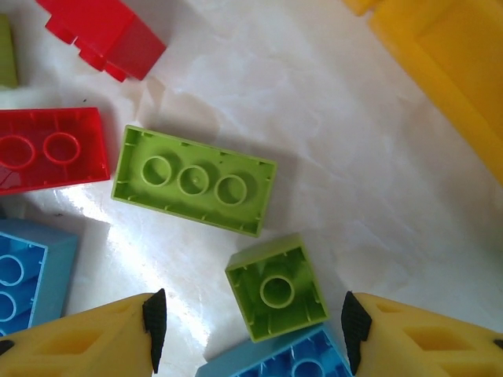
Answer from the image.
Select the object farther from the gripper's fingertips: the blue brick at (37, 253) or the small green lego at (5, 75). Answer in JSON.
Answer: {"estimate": "small green lego"}
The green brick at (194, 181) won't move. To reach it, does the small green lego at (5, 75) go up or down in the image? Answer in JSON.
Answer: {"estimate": "down"}
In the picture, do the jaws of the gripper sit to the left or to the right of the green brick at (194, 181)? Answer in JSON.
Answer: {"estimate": "right"}
